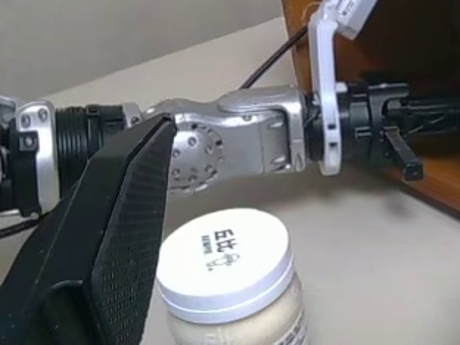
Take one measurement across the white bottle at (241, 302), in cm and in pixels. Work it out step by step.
Actual size ≈ 5.5 cm
Edge pixels: (170, 315), (301, 292)
Size in pixels = √((301 − 170)² + (315 − 292)²) = 133 px
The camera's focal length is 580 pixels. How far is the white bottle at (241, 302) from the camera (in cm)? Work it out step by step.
Depth = focal length × actual size / size in pixels = 580 × 5.5 / 133 = 24.0 cm
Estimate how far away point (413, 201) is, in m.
0.410
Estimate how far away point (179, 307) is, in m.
0.228
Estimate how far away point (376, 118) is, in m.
0.370
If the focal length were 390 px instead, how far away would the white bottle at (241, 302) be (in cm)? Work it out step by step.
Depth = focal length × actual size / size in pixels = 390 × 5.5 / 133 = 16.1 cm
